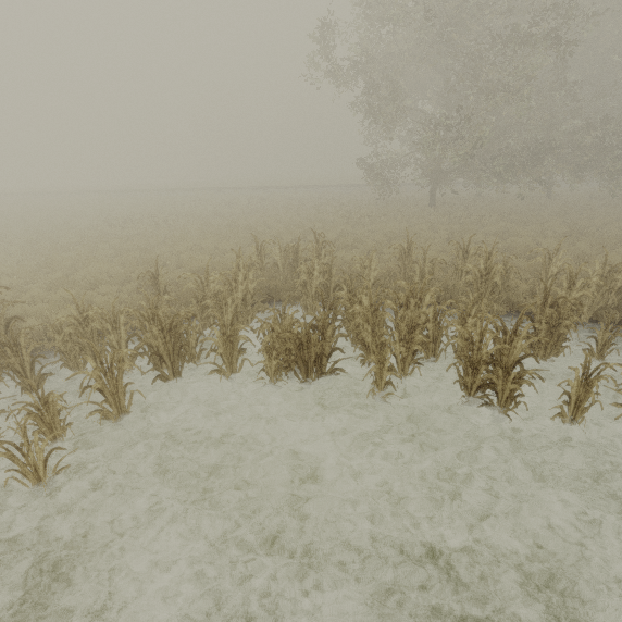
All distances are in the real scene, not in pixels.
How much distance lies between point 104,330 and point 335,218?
1509 centimetres

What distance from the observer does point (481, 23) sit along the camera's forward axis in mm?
15501

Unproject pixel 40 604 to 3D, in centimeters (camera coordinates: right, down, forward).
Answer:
(-295, 319, 390)

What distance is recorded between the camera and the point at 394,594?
3881mm

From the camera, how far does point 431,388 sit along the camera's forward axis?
22.4 ft

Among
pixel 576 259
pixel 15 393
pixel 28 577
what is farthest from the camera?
pixel 576 259

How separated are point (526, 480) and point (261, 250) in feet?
25.2

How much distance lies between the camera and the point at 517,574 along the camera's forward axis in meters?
4.01

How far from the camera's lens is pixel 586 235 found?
14.6 m

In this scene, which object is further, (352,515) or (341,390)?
(341,390)

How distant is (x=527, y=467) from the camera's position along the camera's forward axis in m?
5.21

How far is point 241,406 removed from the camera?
664 cm

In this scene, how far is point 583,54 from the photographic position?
783 inches

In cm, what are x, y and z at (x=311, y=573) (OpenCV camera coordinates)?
(1, 304, 410)

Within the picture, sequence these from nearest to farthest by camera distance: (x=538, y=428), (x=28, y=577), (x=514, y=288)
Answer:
(x=28, y=577) < (x=538, y=428) < (x=514, y=288)

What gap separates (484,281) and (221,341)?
234 inches

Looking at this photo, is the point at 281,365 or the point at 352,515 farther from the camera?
the point at 281,365

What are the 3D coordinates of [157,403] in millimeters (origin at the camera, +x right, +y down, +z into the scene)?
(-2894, 1743, 6629)

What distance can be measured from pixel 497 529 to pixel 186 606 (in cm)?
381

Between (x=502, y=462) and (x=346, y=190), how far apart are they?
107 ft

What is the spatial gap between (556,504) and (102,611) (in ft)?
18.5

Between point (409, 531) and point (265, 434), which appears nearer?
point (409, 531)
